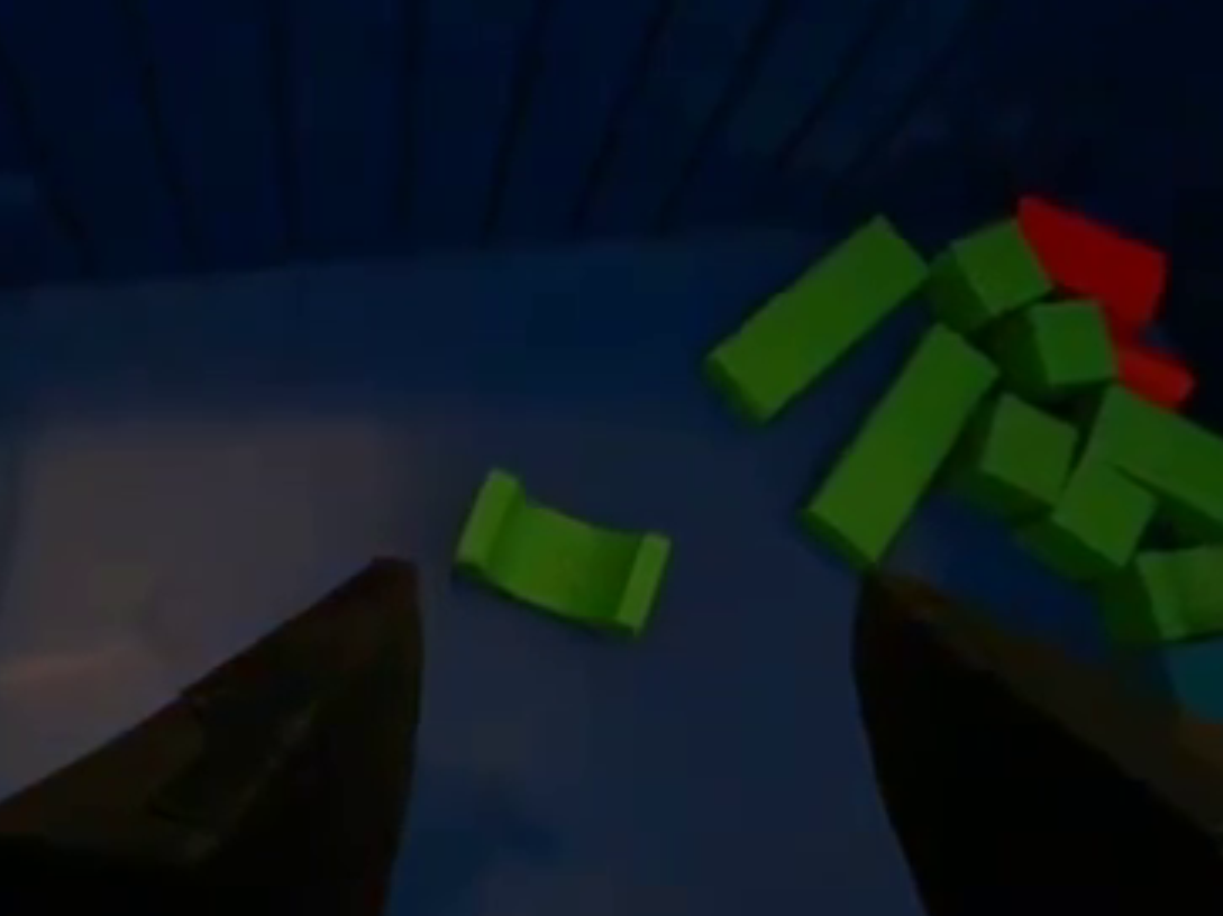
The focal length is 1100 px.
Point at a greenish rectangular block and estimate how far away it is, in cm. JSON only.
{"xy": [1015, 449], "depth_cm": 35.7}
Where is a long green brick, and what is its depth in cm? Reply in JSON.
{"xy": [897, 452], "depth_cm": 36.1}
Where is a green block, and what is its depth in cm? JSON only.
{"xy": [769, 362], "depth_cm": 36.6}
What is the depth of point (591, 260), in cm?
38.4
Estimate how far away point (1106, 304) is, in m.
0.392
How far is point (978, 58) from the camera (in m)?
0.319
